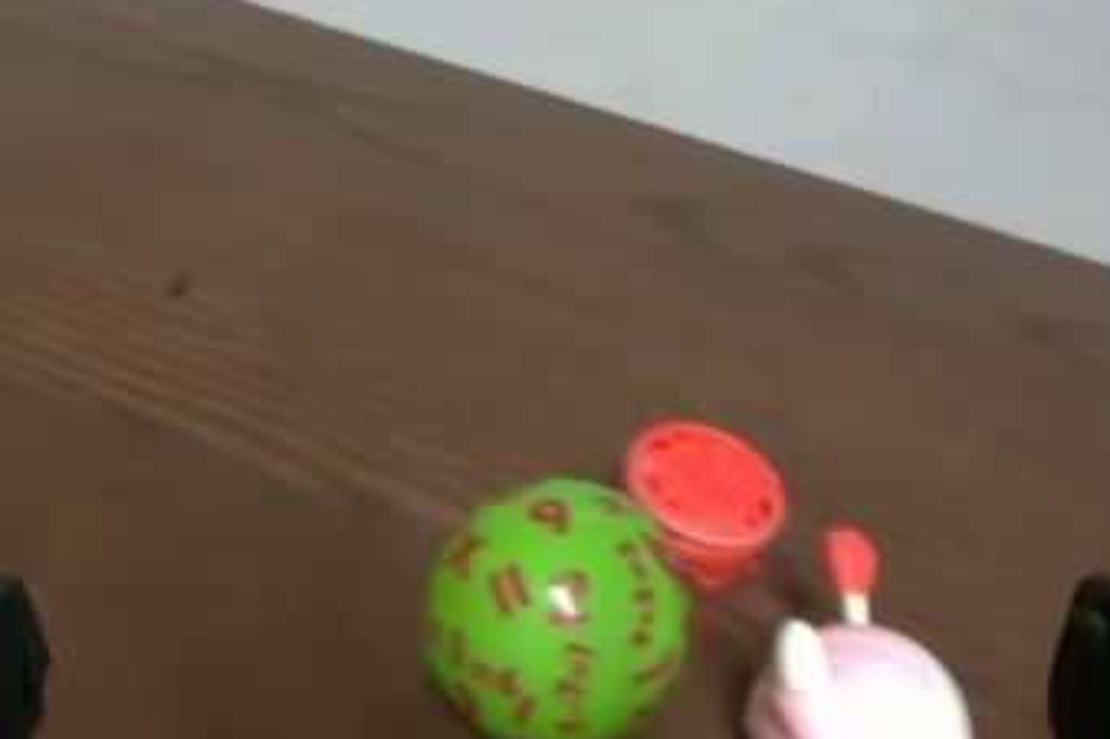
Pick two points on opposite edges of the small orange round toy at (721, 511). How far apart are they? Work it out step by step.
Real span ≈ 5.3 cm
Opposite edges: (667, 425), (755, 564)
Apparent span = √((755 − 667)² + (564 − 425)²) = 165 px
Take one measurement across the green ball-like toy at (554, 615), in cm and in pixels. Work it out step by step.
Real span ≈ 5.9 cm
Opposite edges: (431, 615), (684, 615)
Apparent span = 684 − 431 = 253 px
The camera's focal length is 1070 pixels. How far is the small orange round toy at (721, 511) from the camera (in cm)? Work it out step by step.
Depth = focal length × real span / apparent span = 1070 × 5.3 / 165 = 34.4 cm
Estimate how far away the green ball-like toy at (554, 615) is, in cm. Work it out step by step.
Depth = focal length × real span / apparent span = 1070 × 5.9 / 253 = 25.0 cm
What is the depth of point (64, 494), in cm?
30.8
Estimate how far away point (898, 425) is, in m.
0.427
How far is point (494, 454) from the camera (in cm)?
36.2
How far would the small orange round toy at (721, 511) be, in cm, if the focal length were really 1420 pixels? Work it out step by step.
Depth = focal length × real span / apparent span = 1420 × 5.3 / 165 = 45.6 cm
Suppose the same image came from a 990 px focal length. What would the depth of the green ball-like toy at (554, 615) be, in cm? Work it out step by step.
Depth = focal length × real span / apparent span = 990 × 5.9 / 253 = 23.1 cm
